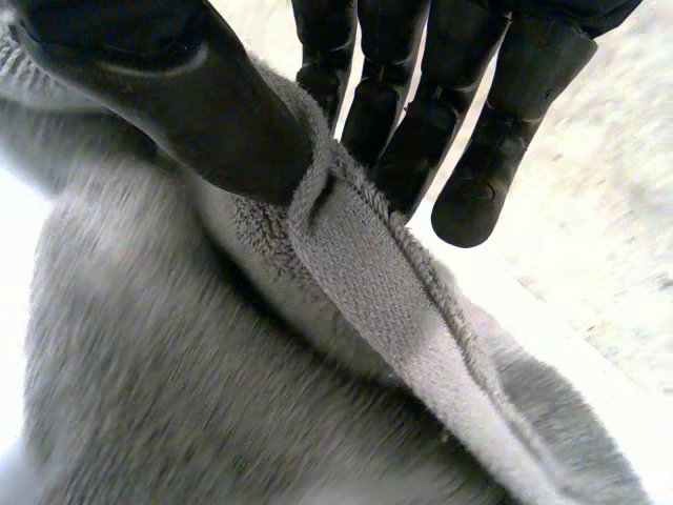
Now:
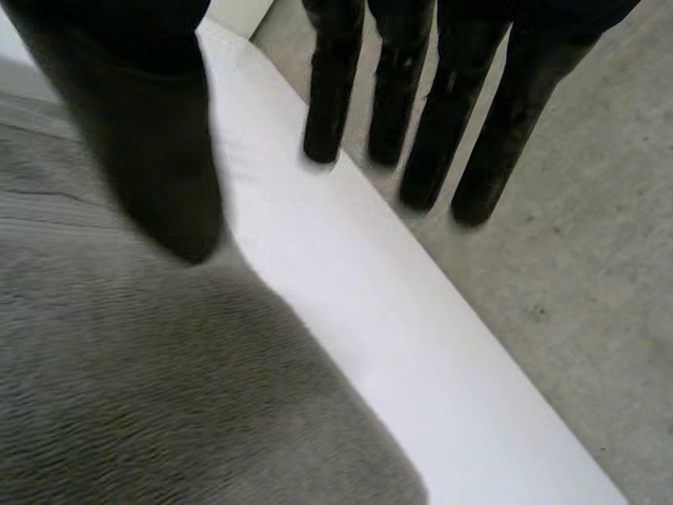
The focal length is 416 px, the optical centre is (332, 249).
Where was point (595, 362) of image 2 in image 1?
[570, 229]
